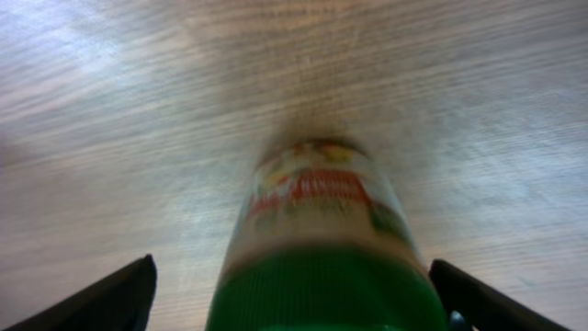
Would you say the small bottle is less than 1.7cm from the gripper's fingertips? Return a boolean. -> False
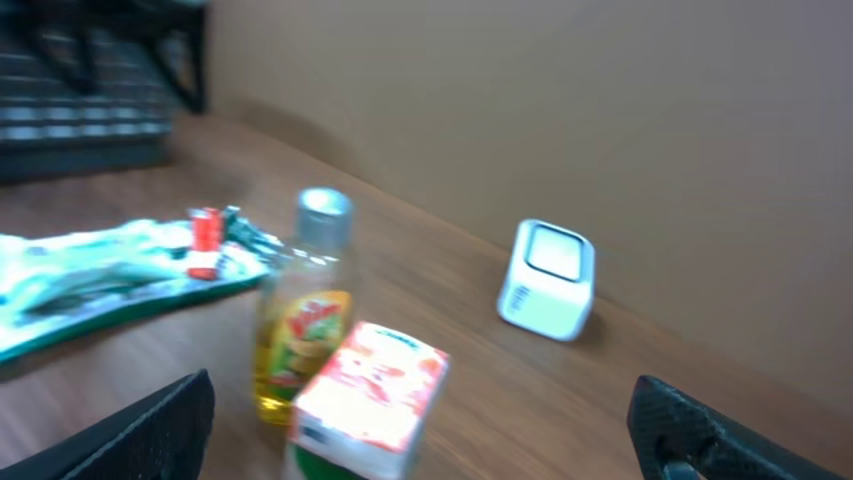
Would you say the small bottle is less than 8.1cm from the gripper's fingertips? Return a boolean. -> False
